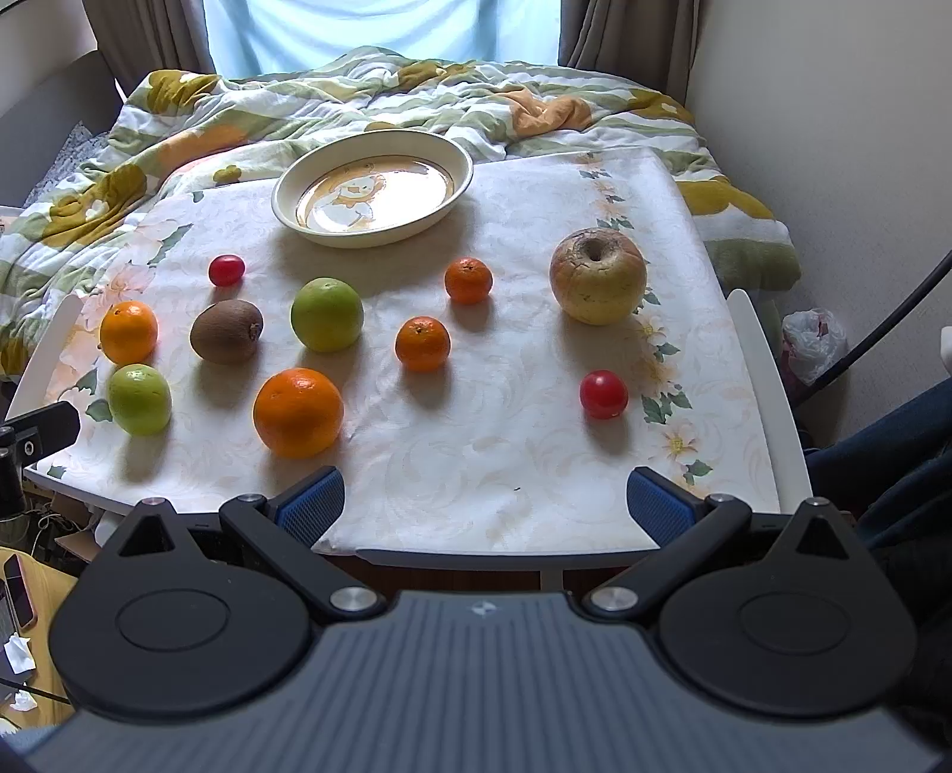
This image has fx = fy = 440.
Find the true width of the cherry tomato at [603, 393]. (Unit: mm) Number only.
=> 31
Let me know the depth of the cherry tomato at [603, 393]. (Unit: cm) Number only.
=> 26.8
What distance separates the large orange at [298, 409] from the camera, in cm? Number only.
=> 23.5
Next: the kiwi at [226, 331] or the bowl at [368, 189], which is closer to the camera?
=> kiwi
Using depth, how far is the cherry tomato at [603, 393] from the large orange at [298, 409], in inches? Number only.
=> 7.1
